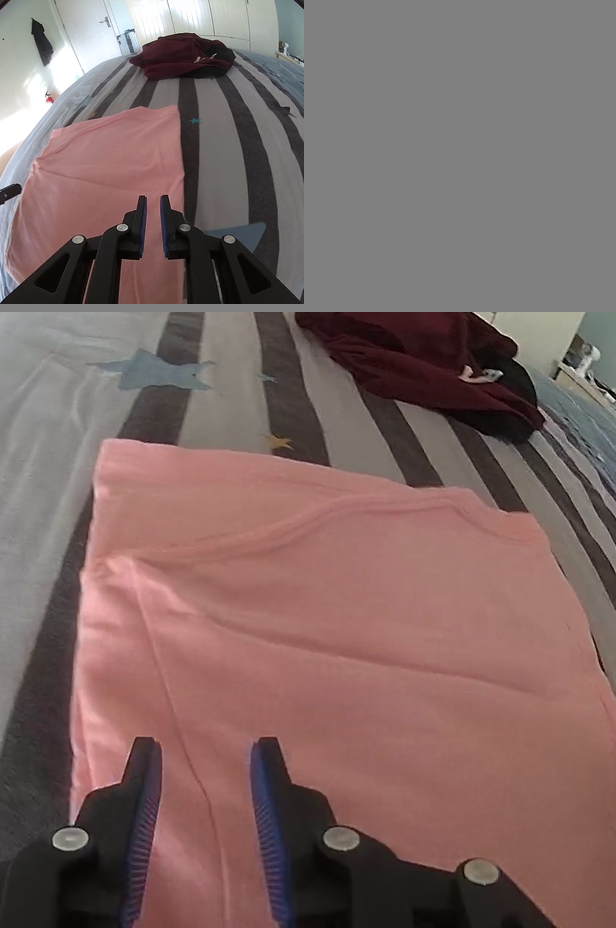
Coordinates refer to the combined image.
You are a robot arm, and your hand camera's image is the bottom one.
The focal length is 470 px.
I wonder if pixel (267,765) is further away from the camera than pixel (45,784). Yes or no? No.
Please report the distance between the lens and pixel (470,777). Report lengths in mm. Just the number. 179
the depth at pixel (202,670)? Report lengths in mm. Just the number. 162
Determine the distance from pixel (45,784) to pixel (402,528). Report lengths in mm. Just the number. 219
Quick check: how far is pixel (267,765) from pixel (470,777)? Report lengths in mm. Just the number. 113
